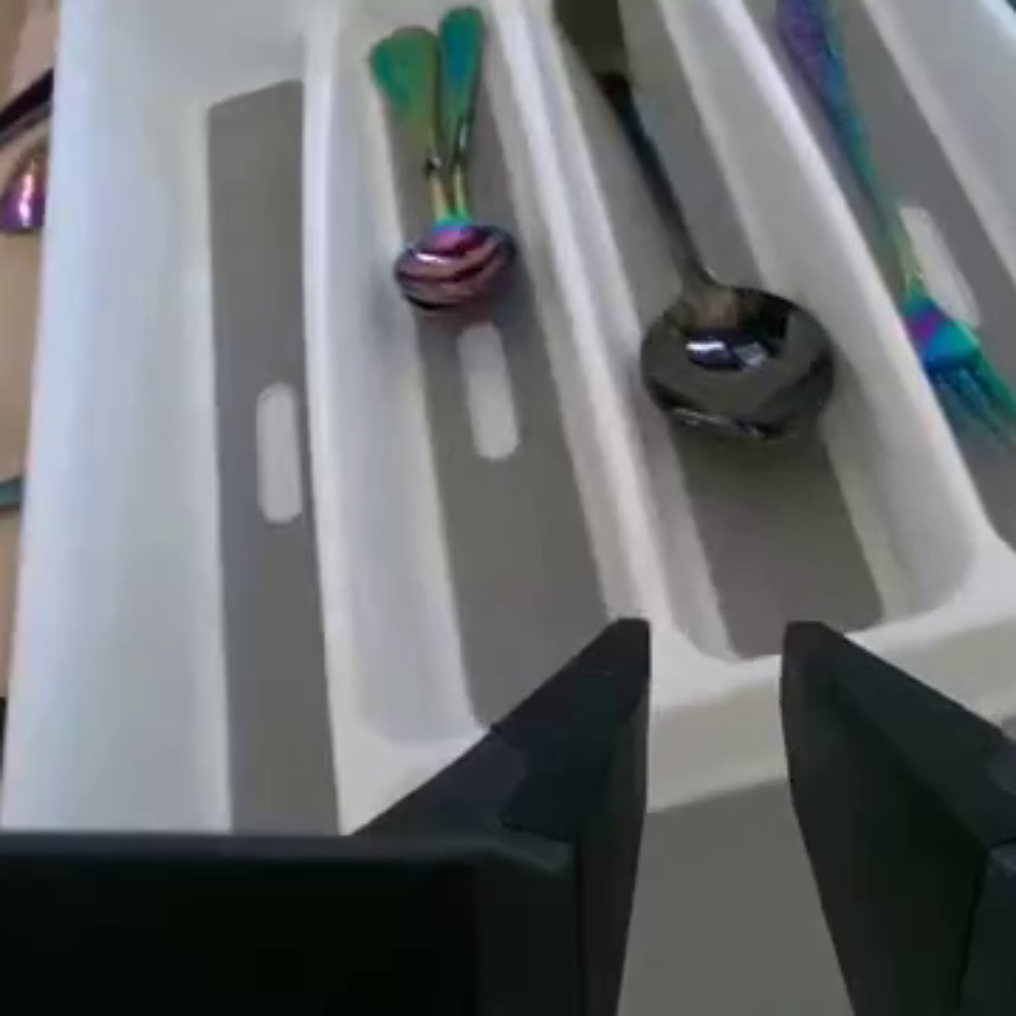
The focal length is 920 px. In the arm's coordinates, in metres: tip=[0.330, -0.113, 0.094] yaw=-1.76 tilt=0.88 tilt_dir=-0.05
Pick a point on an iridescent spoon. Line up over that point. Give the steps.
Iridescent spoon: pixel (458, 261)
Going straight down, the gripper lands at: (751, 828)
Error right in the image: about -0.070 m
Error up in the image: about 0.149 m
Image right, in the arm's axes = (cos(yaw), sin(yaw)) = (cos(-1.76), sin(-1.76)) = (-0.188, -0.982)
Image up, in the arm's axes = (-sin(yaw), cos(yaw)) = (0.982, -0.188)
Move = error right * image right + error up * image up = -0.070 * (-0.188, -0.982) + 0.149 * (0.982, -0.188) = (0.159, 0.041) m
New position = tip + move = (0.330, -0.113) + (0.159, 0.041) = (0.489, -0.072) m
Distance to move = sqrt(0.159^2 + 0.041^2) = 0.164 m
Lined up already (within 0.02 m)? 0.164 >= 0.02, so no
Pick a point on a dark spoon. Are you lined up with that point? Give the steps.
Dark spoon: pixel (735, 354)
Going straight down, the gripper lands at: (751, 828)
Error right in the image: about 0.004 m
Error up in the image: about 0.104 m
Image right, in the arm's axes = (cos(yaw), sin(yaw)) = (cos(-1.76), sin(-1.76)) = (-0.188, -0.982)
Image up, in the arm's axes = (-sin(yaw), cos(yaw)) = (0.982, -0.188)
Move = error right * image right + error up * image up = 0.004 * (-0.188, -0.982) + 0.104 * (0.982, -0.188) = (0.101, -0.023) m
New position = tip + move = (0.330, -0.113) + (0.101, -0.023) = (0.431, -0.136) m
Distance to move = sqrt(0.101^2 + (-0.023)^2) = 0.104 m
Lined up (within 0.02 m)? 0.104 >= 0.02, so no
